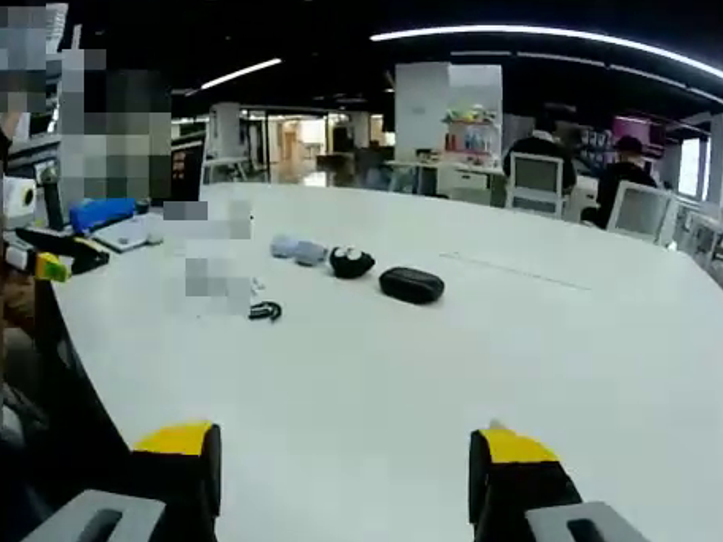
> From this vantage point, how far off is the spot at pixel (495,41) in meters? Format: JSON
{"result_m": 3.74}
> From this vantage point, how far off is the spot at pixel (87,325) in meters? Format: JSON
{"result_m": 0.35}
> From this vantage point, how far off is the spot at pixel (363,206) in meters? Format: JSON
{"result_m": 1.03}
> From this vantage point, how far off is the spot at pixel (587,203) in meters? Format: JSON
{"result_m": 2.38}
